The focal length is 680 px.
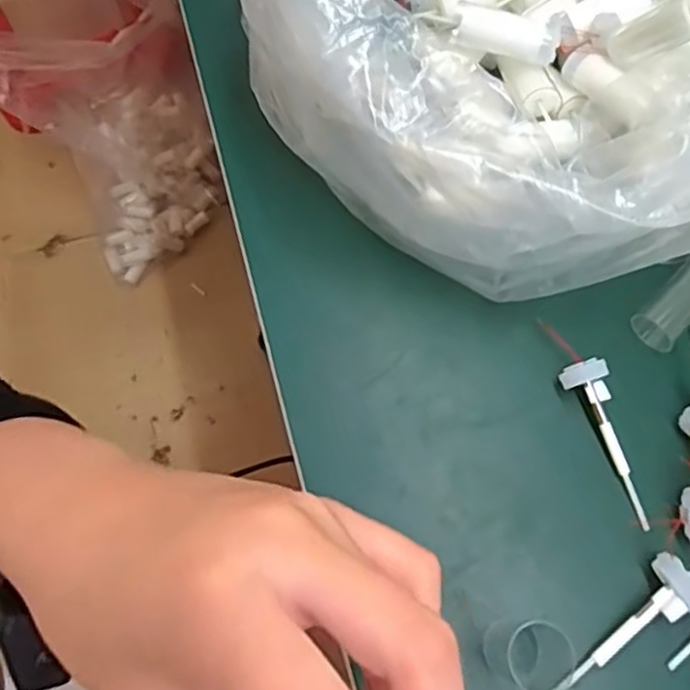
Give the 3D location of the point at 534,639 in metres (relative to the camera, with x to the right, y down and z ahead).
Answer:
(0.073, 0.107, 0.277)

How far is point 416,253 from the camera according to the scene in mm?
312

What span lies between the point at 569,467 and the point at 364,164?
15.5 centimetres

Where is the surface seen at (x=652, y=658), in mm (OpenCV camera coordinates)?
(117, 113, 273)

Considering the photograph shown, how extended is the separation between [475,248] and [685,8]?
0.13 meters

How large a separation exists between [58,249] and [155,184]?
0.19m

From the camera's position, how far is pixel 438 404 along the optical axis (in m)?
0.30

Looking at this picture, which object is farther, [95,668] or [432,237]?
[432,237]

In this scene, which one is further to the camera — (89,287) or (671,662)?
(89,287)

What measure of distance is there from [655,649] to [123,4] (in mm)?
1178

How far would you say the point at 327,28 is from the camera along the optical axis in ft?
0.79

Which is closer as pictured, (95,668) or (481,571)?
(95,668)

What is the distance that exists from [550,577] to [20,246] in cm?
111.9

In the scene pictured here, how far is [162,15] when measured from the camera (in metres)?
0.95

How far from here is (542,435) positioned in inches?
11.87

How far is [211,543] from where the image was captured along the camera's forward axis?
17.8cm

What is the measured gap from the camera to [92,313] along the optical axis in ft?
3.79

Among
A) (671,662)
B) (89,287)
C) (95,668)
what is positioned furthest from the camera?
(89,287)

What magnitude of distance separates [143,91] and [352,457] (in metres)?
1.07

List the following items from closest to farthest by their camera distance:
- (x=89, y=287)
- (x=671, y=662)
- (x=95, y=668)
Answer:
(x=95, y=668)
(x=671, y=662)
(x=89, y=287)

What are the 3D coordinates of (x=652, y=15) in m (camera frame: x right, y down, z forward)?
(0.134, -0.144, 0.265)

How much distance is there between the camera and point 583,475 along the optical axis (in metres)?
0.29

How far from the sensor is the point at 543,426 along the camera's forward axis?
0.30m
